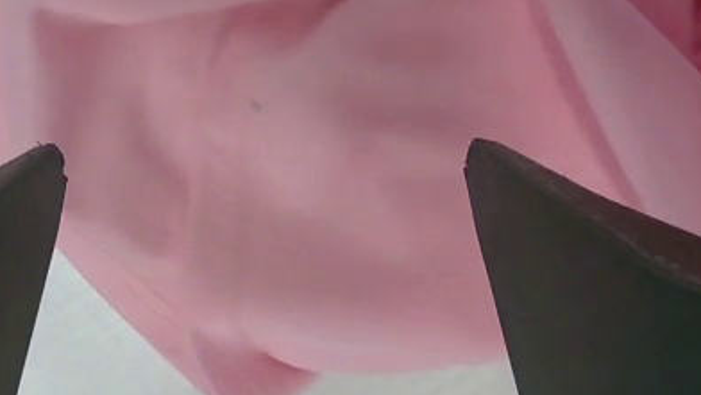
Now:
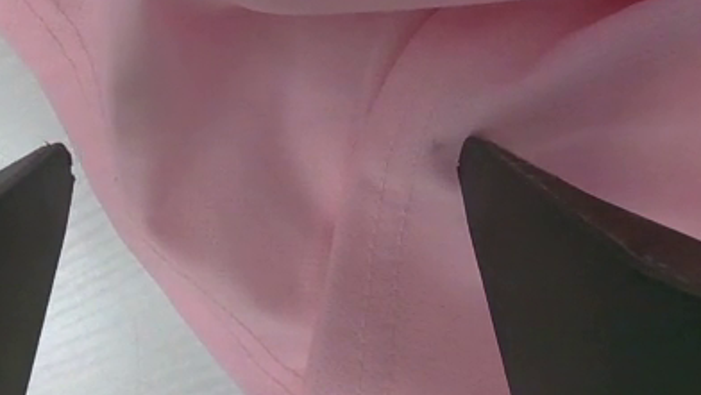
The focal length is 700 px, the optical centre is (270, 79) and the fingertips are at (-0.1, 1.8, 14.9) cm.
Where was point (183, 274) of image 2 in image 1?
[80, 236]
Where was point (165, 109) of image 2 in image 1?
[56, 103]
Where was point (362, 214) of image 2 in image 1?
[209, 169]
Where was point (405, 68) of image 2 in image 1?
[224, 52]
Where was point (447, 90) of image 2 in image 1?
[255, 64]
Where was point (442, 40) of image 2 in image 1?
[247, 27]
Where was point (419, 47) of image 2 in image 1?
[232, 35]
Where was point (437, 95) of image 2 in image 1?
[249, 69]
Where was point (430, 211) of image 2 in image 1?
[256, 159]
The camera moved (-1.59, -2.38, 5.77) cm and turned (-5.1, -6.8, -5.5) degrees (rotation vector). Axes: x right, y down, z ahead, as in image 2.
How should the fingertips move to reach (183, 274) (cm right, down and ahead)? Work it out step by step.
Same point in image 1: (80, 236)
Lens distortion: small
Corrected for the turn = (80, 236) rotated by (5.1, 6.8, 5.5) degrees = (158, 154)
Parallax in y = 154 − 274 = -120 px
Pixels from centre = 154 − 79 = 75 px
Depth = (focal length × move down − pixels from centre × move ahead) ÷ parallax = (700 × (-2.38) − 75 × 5.77) ÷ (-120) = (-1666 − 432.75) ÷ (-120) = -2098.75 ÷ (-120) = 17.5 cm
Right of the camera = (x − centre x) × depth ÷ focal length = (183 − 270) × 17.5 ÷ 700 = -2.2 cm
Down from the camera = (y − centre y) × depth ÷ focal length = (274 − 79) × 17.5 ÷ 700 = 4.9 cm
From the fingertips = (right, down, depth) − fingertips = (-2.2, 4.9, 17.5) − (-0.1, 1.8, 14.9) = (-2.1, 3.1, 2.6) cm
Between the fingers? no
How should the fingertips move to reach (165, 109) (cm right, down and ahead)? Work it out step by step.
Same point in image 1: (56, 103)
Lens distortion: small
Corrected for the turn = (56, 103) rotated by (5.1, 6.8, 5.5) degrees = (145, 25)
Parallax in y = 25 − 109 = -84 px
Pixels from centre = 25 − 79 = -54 px
Depth = (focal length × move down − pixels from centre × move ahead) ÷ parallax = (700 × (-2.38) − (-54) × 5.77) ÷ (-84) = (-1666 − (-311.58)) ÷ (-84) = -1354.42 ÷ (-84) = 16.1 cm
Right of the camera = (x − centre x) × depth ÷ focal length = (165 − 270) × 16.1 ÷ 700 = -2.4 cm
Down from the camera = (y − centre y) × depth ÷ focal length = (109 − 79) × 16.1 ÷ 700 = 0.7 cm
From the fingertips = (right, down, depth) − fingertips = (-2.4, 0.7, 16.1) − (-0.1, 1.8, 14.9) = (-2.3, -1.1, 1.2) cm
Between the fingers? no
